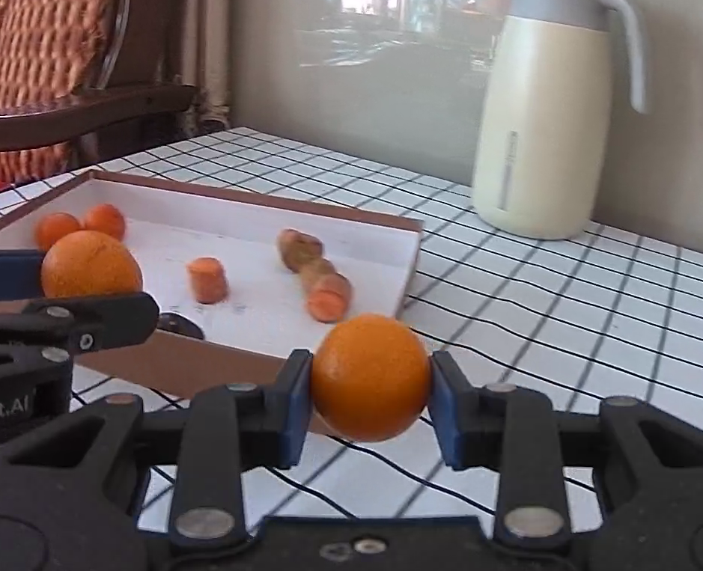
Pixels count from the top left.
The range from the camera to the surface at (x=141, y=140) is 81.3 cm.
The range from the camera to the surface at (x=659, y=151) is 55.2 cm.
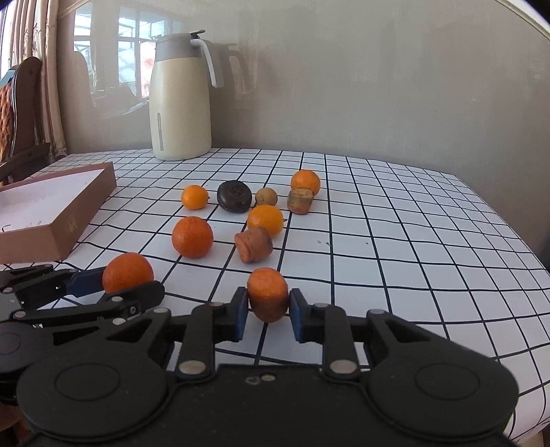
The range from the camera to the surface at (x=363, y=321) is 8.9 cm.
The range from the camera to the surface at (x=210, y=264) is 22.8 cm.
